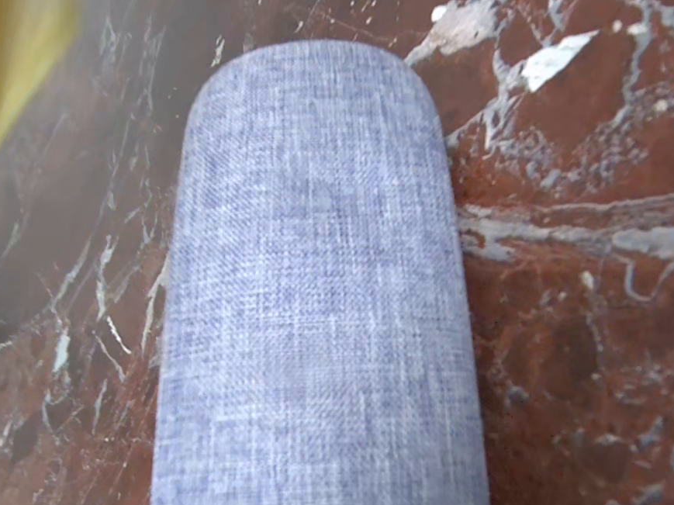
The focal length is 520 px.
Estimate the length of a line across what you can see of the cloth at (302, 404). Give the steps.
Real size ≈ 5.8 cm
Edges: (158, 406), (477, 403)
Apparent size = √((477 - 158)² + (406 - 403)²) = 319 px
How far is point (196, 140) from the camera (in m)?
0.11
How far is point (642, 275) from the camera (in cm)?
10.0
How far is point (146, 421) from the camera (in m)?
0.20
